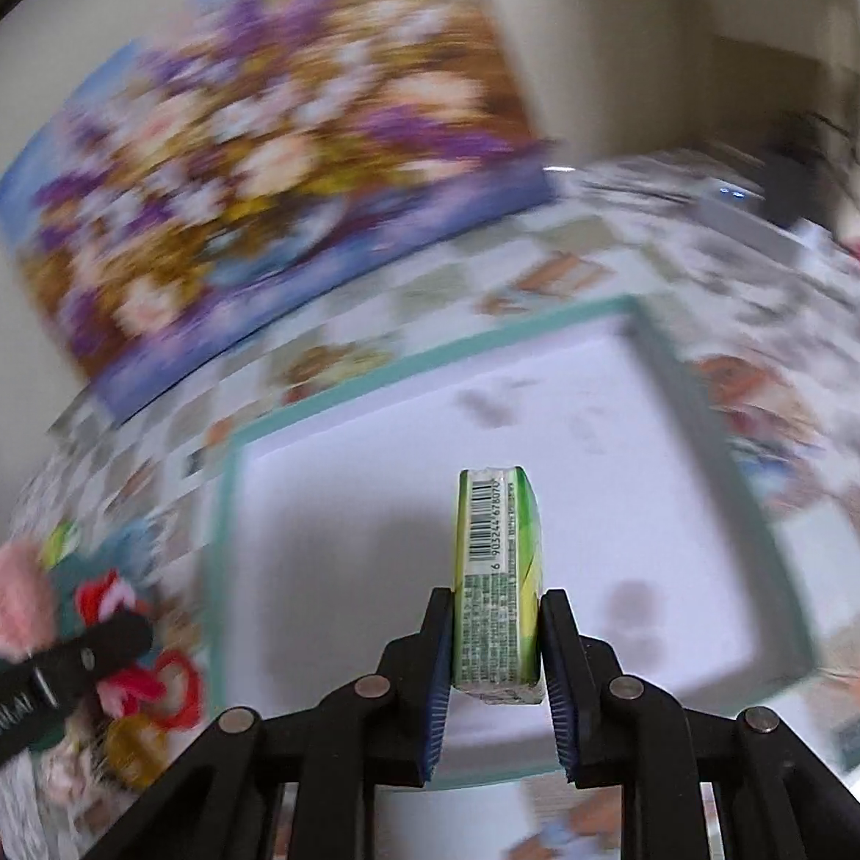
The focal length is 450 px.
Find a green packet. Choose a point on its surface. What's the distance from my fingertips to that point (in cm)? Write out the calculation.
Where the fingertips would meet: at (496, 606), depth ≈ 12.9 cm
Green packet: at (500, 590), depth ≈ 11.2 cm
Ahead = object depth − fingertip depth = 11.2 − 12.9 = -1.7 cm
Right of the fingertips ≈ 0.1 cm
Down from the fingertips ≈ -0.9 cm
Total distance = √(ahead² + right² + down²) = √((-1.7)² + 0.1² + (-0.9)²) = 1.9 cm
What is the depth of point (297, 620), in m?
0.231
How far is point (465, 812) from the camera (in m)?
0.164
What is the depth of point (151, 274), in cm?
33.1
